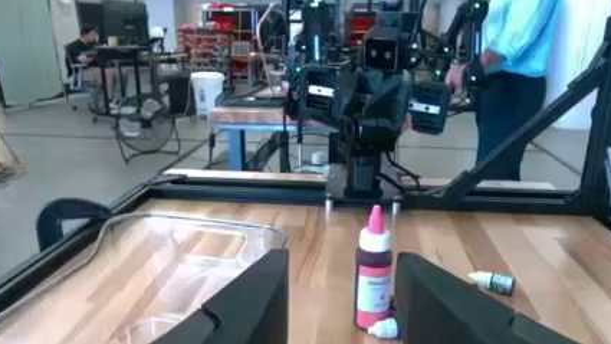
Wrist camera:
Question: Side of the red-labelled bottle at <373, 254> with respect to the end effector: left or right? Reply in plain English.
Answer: Should be right.

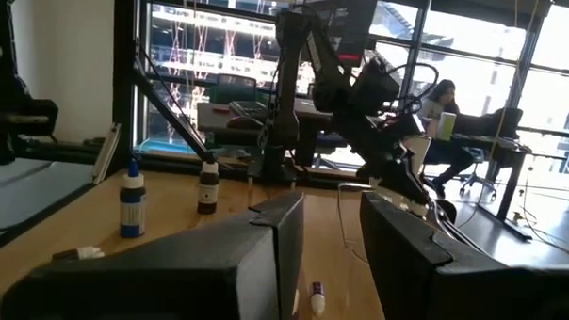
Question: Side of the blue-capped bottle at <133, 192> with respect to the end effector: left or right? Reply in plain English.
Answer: Should be left.

